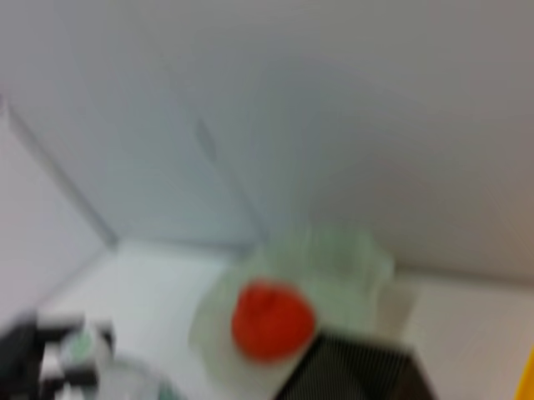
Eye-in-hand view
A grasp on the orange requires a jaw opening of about 8.1 centimeters.
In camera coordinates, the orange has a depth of 47.2 centimeters.
